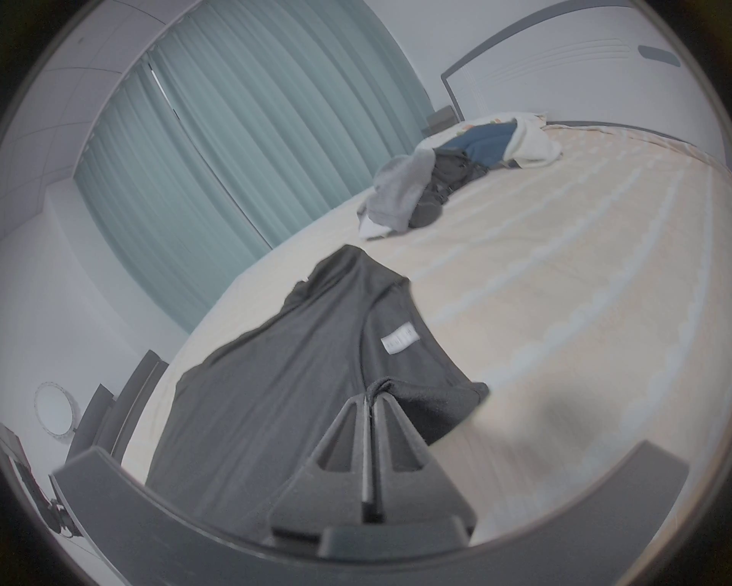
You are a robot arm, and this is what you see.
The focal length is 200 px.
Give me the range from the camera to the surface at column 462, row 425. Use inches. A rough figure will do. 4 in.
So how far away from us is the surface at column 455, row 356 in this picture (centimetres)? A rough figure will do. 14 cm.
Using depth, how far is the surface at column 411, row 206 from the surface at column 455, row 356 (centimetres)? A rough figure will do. 26 cm.
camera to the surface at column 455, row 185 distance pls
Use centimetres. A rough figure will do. 38 cm.
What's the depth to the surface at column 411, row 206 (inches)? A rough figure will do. 12 in.
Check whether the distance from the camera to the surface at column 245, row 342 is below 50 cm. Yes.
